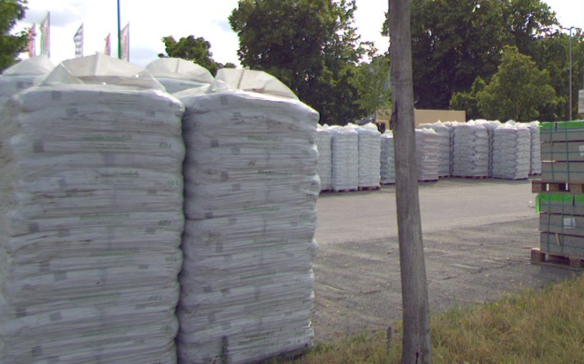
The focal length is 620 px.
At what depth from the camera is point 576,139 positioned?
653 cm

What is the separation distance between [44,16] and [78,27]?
4.44m

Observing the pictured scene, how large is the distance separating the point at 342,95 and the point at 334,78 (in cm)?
928

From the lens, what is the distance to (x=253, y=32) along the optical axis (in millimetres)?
66119

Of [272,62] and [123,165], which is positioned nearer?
[123,165]

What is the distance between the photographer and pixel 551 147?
654 centimetres

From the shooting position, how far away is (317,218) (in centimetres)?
1260

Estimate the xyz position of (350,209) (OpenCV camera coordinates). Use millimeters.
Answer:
(1316, 597, 13933)

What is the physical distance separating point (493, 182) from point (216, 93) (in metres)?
19.0

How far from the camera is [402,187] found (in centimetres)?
1952

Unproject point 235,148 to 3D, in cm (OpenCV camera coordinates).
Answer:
(-30, -18, 362)

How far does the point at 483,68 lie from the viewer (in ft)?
242

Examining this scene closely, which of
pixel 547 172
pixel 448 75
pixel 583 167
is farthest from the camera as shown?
pixel 448 75

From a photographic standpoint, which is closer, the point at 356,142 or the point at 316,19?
the point at 356,142

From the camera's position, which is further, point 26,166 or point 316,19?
point 316,19

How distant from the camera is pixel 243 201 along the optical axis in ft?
12.0

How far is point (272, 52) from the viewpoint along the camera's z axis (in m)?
67.7

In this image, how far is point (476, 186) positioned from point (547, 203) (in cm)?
1318

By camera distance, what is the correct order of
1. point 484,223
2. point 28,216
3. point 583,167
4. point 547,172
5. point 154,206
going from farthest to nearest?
point 484,223 → point 547,172 → point 583,167 → point 154,206 → point 28,216

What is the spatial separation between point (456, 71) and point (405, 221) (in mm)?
64674

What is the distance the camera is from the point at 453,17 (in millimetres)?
71448

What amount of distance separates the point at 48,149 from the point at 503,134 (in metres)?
21.4

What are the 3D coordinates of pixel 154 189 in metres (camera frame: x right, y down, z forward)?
(-0.70, 0.03, 3.44)
